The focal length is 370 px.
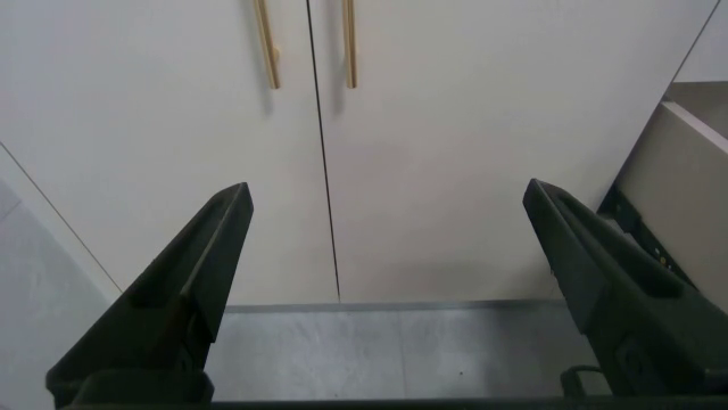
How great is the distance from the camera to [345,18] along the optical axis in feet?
1.079

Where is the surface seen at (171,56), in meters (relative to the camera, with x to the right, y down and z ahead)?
(-0.194, -0.155, 0.374)

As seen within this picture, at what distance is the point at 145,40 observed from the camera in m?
0.363

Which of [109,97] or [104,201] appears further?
[104,201]

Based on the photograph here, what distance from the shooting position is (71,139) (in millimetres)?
436

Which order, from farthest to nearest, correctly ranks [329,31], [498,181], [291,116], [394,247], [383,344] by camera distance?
[383,344]
[394,247]
[498,181]
[291,116]
[329,31]

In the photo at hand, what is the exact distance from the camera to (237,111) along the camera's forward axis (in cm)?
41.8

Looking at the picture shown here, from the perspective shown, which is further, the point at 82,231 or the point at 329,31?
the point at 82,231

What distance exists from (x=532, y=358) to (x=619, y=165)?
0.433 metres

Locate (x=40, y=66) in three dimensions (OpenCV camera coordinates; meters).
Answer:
(-0.330, -0.146, 0.378)

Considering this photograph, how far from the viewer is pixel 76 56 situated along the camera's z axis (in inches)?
14.62

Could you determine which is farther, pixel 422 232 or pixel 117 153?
pixel 422 232

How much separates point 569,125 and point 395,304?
1.648 ft

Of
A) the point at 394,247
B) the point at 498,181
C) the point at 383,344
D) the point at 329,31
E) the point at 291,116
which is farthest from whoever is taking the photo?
the point at 383,344

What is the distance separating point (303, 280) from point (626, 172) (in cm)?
51.7

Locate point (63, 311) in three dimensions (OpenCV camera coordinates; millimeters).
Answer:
(-467, 159, 573)

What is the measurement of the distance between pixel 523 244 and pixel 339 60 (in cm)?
40.7

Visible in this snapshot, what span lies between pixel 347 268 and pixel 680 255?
1.455ft

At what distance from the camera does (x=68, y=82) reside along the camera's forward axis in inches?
15.33

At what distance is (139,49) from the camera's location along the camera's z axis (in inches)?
14.52

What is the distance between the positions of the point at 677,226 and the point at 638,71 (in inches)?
7.34

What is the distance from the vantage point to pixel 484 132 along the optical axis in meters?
0.448

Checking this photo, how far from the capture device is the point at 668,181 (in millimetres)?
442
